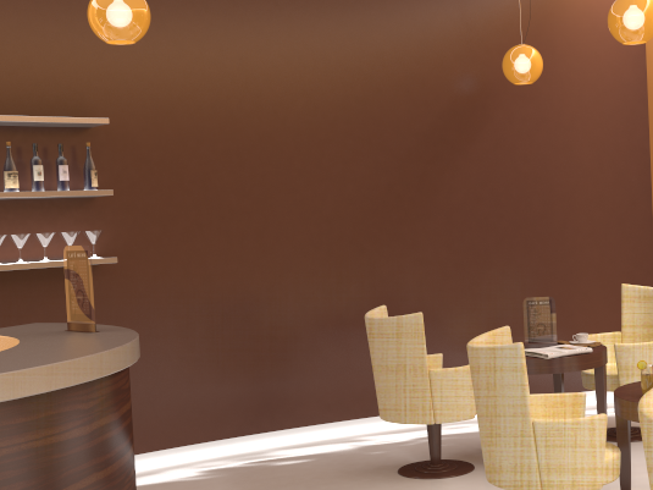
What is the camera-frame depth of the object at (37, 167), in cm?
656.1
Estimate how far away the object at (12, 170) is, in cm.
645.3
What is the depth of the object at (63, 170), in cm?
667.2
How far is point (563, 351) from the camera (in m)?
6.716
